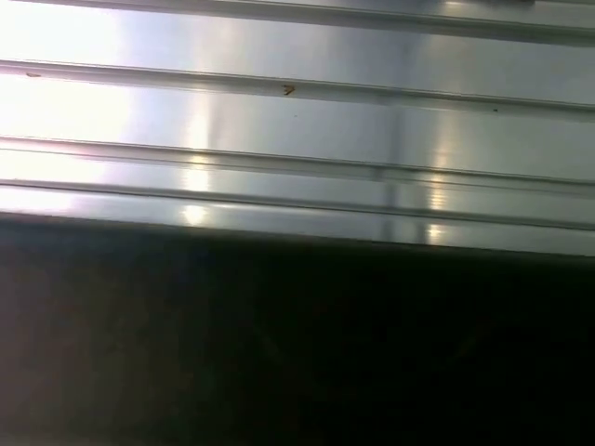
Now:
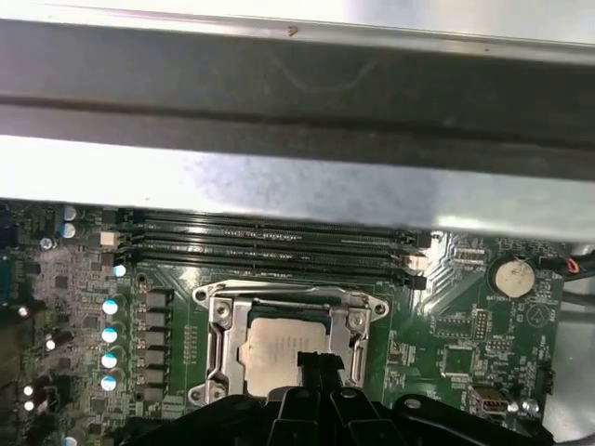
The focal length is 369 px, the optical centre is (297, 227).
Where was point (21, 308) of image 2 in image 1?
out of view
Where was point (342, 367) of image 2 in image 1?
out of view
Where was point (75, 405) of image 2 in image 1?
out of view
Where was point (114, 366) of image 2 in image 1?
out of view
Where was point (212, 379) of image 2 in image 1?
out of view
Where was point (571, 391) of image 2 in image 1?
out of view
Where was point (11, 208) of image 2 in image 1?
out of view
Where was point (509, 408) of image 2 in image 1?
out of view
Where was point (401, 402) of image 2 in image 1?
out of view
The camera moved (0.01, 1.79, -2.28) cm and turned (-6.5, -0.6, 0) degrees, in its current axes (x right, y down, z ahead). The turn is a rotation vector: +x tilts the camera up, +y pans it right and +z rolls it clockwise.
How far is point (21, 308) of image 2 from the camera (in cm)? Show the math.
Match in image 1: out of view, so can't triangulate
Depth ~ 18.5 cm
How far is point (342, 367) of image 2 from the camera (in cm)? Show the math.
Match in image 1: out of view, so can't triangulate
Depth ~ 14.8 cm
